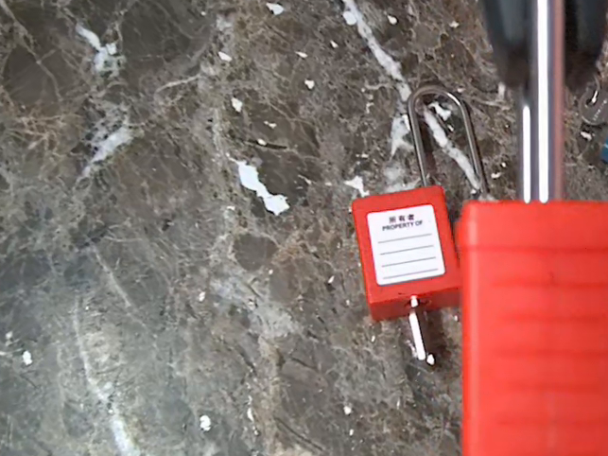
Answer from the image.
1. 0.53 m — is the surface at <231, 325> closer than that to the camera?
yes
2. What's the range from the camera to the surface at <570, 43>? [meters] Digits only.
0.078
3. The surface at <127, 94> closer than the surface at <168, 333>?
no
4. Compute the depth of the surface at <466, 60> in camera coordinates. [meters] Digits only.
0.319
5. How far does the camera sit from the surface at <91, 160>? [meters] Digits only.
0.328
6. For this image, is the surface at <183, 180> less than 0.2 m away from the camera?
no
